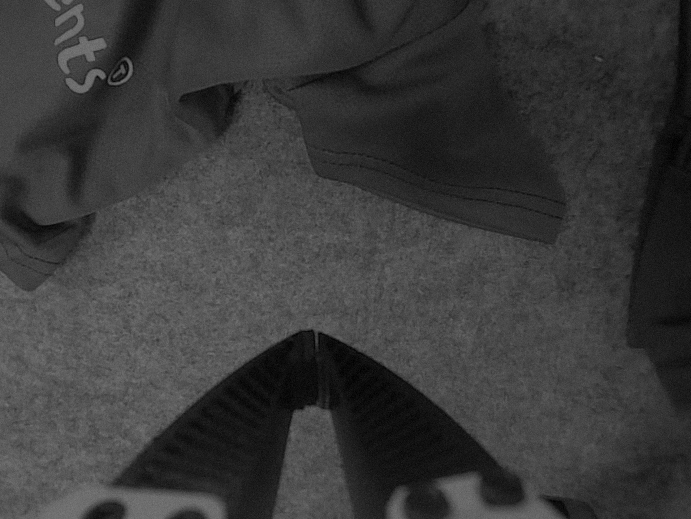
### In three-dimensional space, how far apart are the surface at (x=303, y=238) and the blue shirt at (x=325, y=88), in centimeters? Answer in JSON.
{"value_cm": 7.0}

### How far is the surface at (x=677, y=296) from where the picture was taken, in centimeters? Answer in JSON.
{"value_cm": 20.9}

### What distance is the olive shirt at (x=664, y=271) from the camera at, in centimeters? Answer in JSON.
{"value_cm": 20.6}

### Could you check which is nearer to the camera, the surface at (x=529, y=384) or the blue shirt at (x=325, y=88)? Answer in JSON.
{"value": "blue shirt at (x=325, y=88)"}

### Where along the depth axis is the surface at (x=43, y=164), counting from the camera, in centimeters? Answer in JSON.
{"value_cm": 18.4}

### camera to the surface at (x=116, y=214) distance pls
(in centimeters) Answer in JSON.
{"value_cm": 21.4}

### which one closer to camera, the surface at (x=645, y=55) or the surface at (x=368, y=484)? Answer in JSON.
{"value": "surface at (x=368, y=484)"}

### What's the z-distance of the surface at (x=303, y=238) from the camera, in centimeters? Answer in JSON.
{"value_cm": 21.1}

